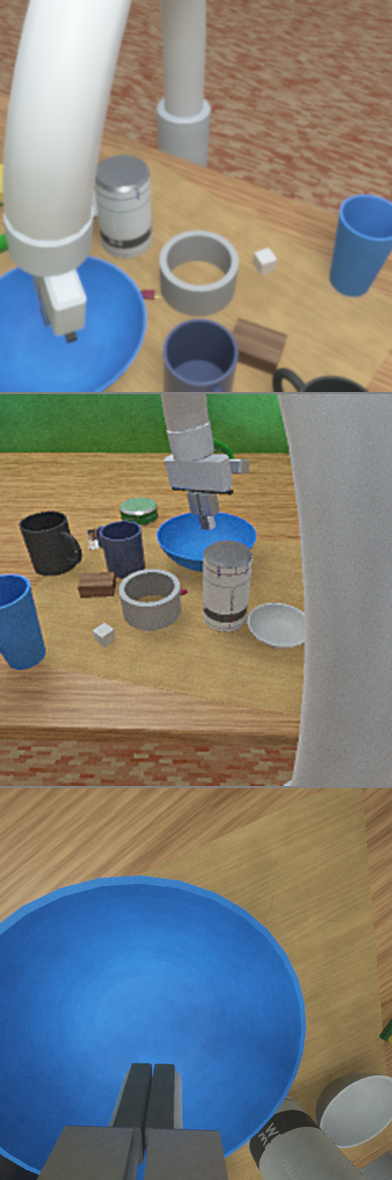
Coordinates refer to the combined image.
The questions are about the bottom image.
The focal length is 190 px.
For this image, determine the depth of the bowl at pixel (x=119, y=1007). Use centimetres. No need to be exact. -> Roughly 14 cm.
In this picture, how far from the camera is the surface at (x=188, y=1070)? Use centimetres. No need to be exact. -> The surface at (x=188, y=1070) sits about 16 cm away.
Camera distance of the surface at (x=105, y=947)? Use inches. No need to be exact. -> Maybe 4 in.
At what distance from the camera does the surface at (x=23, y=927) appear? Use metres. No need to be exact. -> About 0.07 m from the camera.
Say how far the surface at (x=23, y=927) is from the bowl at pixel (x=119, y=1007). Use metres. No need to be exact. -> About 0.08 m, straight-line.
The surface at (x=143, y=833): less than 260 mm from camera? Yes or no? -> yes
